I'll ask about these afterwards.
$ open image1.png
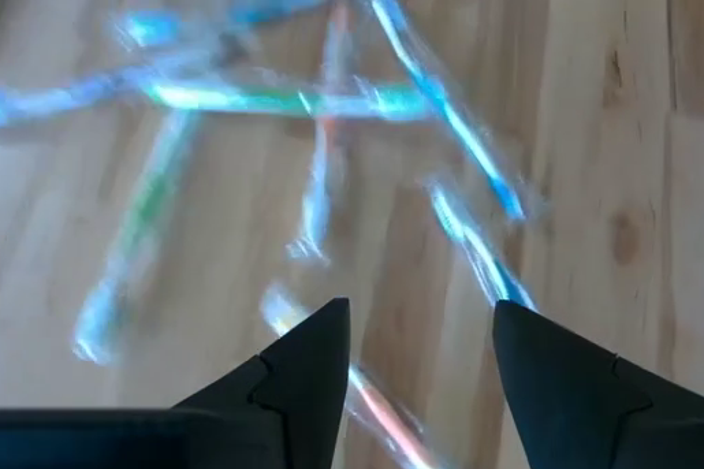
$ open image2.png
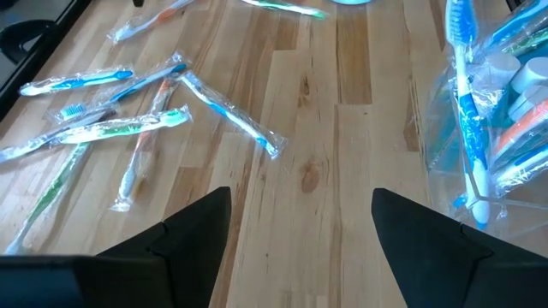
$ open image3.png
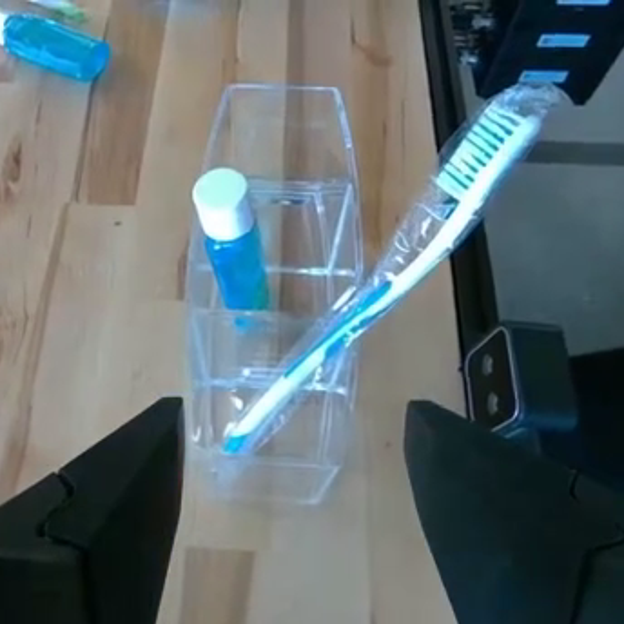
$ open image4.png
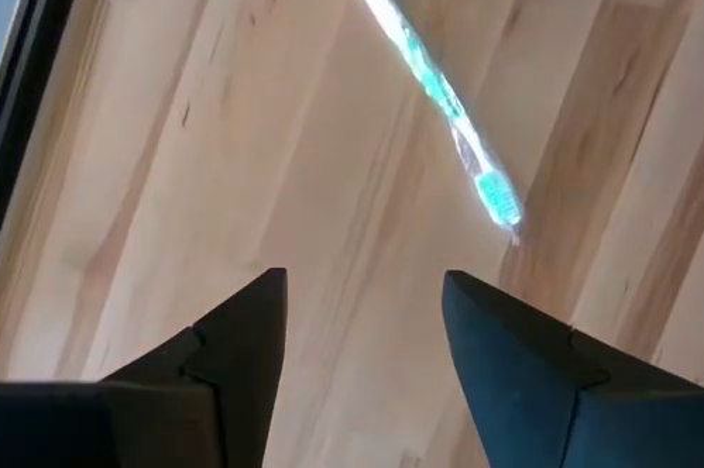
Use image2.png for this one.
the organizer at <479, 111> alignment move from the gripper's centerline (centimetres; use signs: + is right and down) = (13.0, -2.0)
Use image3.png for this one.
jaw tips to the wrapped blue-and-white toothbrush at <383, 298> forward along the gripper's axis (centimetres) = 10.3
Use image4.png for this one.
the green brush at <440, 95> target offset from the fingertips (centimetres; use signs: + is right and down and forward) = (5.7, -3.2, 17.4)
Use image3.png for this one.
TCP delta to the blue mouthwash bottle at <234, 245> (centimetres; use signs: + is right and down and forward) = (-1.2, -0.4, 14.8)
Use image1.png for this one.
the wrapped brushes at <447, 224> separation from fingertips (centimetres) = 18.3
